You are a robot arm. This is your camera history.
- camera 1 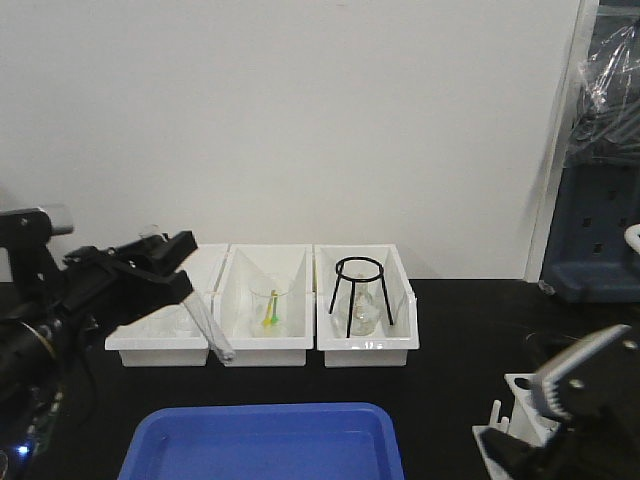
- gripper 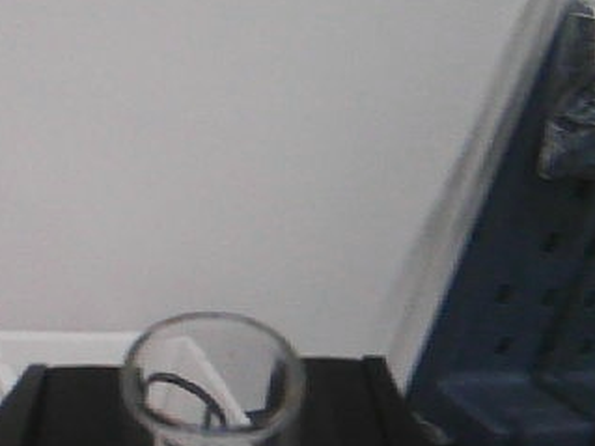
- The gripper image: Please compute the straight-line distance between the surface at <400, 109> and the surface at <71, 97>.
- 290 millimetres.
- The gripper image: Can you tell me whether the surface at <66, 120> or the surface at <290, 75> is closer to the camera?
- The surface at <66, 120>.
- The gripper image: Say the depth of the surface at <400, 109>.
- 762 millimetres.
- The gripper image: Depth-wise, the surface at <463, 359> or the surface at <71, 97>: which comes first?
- The surface at <71, 97>.
